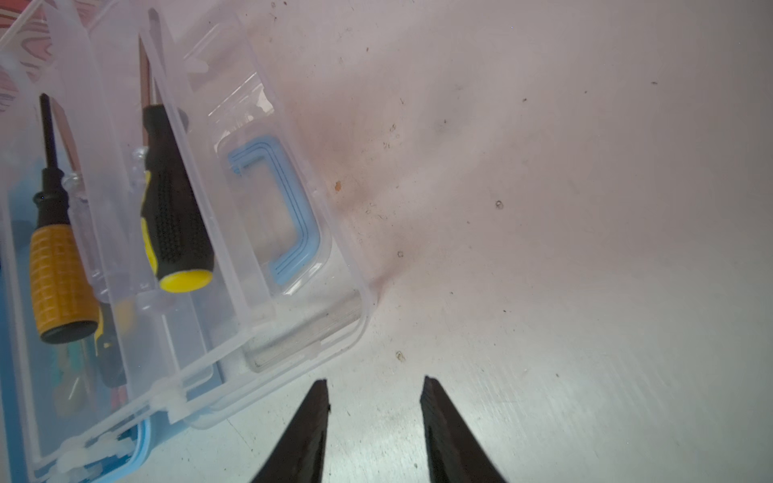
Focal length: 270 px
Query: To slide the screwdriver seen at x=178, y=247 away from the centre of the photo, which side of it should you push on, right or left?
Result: right
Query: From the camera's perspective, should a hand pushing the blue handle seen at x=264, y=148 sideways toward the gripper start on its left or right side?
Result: left
